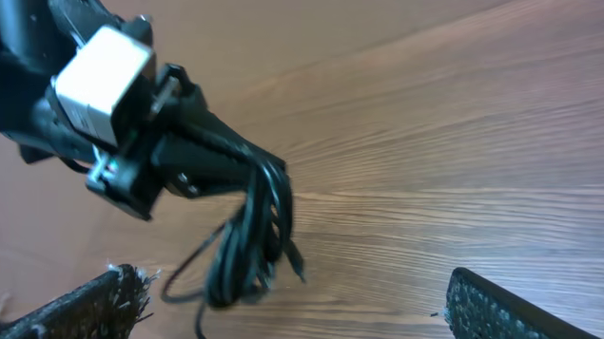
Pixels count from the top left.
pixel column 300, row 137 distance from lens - 64.0 cm.
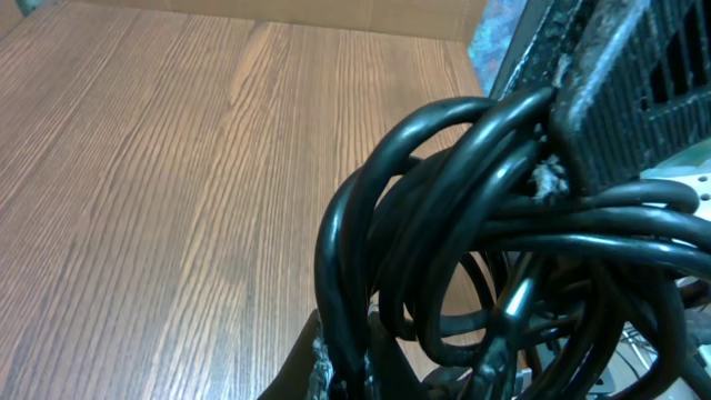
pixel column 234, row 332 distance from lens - 35.4 cm.
